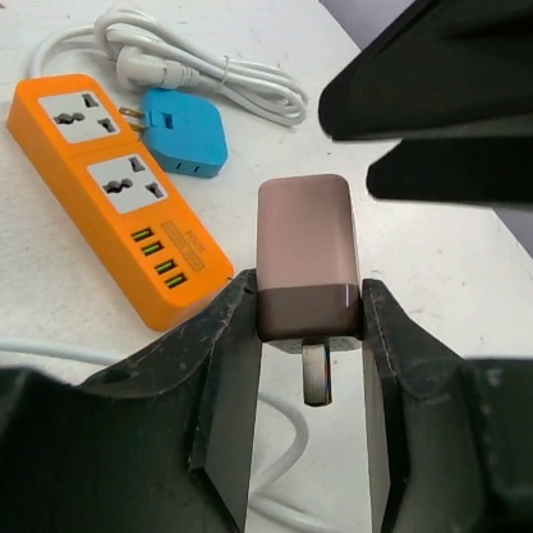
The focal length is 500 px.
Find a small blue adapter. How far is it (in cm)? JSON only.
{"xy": [184, 137], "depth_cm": 34.6}
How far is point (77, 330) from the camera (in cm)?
25.3
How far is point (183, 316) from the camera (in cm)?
27.3
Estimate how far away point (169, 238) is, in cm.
27.8
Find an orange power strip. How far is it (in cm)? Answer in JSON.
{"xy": [122, 201], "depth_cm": 27.2}
